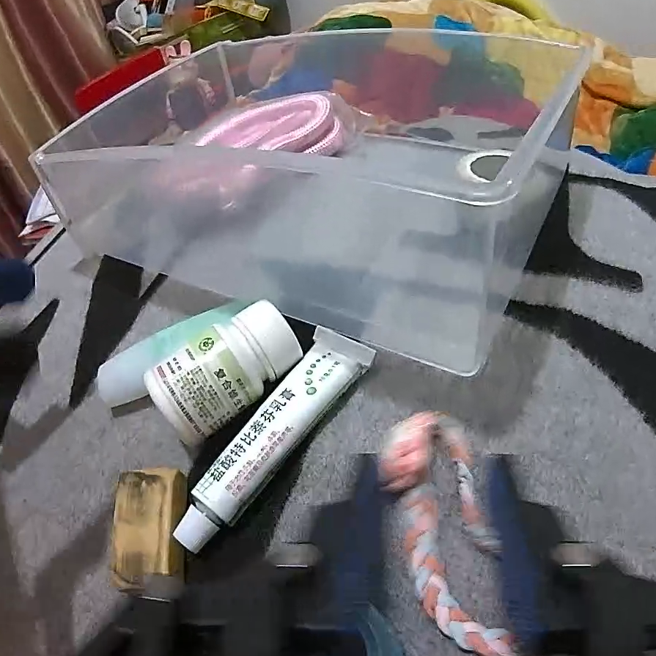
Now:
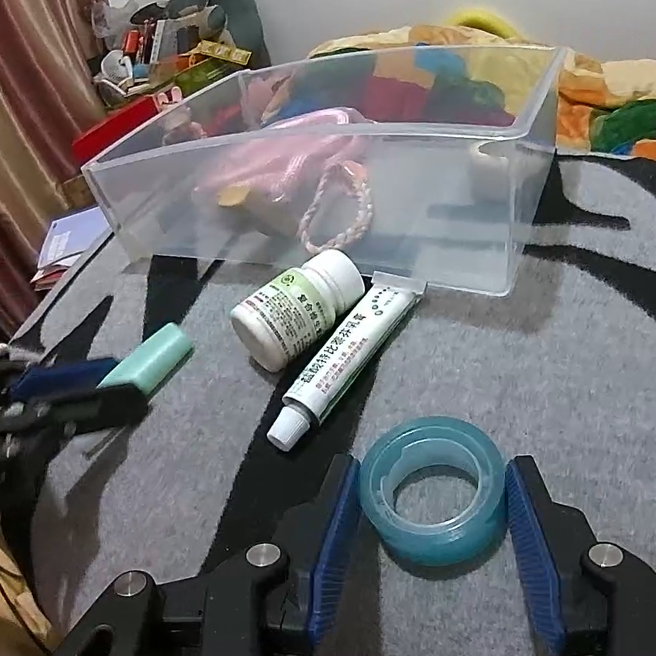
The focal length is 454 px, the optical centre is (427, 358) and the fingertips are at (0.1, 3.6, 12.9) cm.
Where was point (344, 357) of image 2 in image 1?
[262, 452]
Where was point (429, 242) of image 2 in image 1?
[393, 285]
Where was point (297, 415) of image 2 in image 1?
[203, 519]
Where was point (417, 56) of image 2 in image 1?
[434, 36]
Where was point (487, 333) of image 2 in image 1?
[441, 429]
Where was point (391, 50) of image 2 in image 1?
[405, 27]
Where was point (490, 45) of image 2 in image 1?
[514, 32]
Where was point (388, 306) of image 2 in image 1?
[324, 382]
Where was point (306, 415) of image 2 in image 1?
[214, 519]
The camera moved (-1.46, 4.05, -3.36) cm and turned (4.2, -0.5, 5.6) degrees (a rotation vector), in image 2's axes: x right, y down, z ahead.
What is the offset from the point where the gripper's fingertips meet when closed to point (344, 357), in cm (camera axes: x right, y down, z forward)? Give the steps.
Same point in image 1: (262, 452)
Lens distortion: small
Corrected for the turn = (262, 452) rotated by (-4.2, 0.5, -5.6) degrees = (275, 503)
Disparity in y = 503 - 357 = 146 px
Pixels from centre = 503 - 358 = 145 px
Depth = (focal length * move down - pixels from centre * move ahead) / disparity = (454 * 4.05 - 145 * (-3.36)) / 146 = (1838.7 - (-487.2)) / 146 = 2325.9 / 146 = 15.9 cm
Right of the camera = (x - centre x) * depth / focal length = (344 - 427) * 15.9 / 454 = -2.9 cm
Down from the camera = (y - centre y) * depth / focal length = (357 - 358) * 15.9 / 454 = 0.0 cm
From the fingertips = (right, down, depth) - fingertips = (-2.9, 0.0, 15.9) - (0.1, 3.6, 12.9) = (-3.0, -3.6, 3.0) cm
Between the fingers? no
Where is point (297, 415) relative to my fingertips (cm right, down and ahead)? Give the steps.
Same point in image 1: (203, 519)
Lens distortion: too large to triangulate
Estimated depth ≈ 14.2 cm
Right of the camera ≈ -4.2 cm
Down from the camera ≈ 1.9 cm
From the fingertips = (right, down, depth) - fingertips = (-4.2, 1.9, 14.2) - (0.1, 3.6, 12.9) = (-4.3, -1.7, 1.3) cm
Between the fingers? no
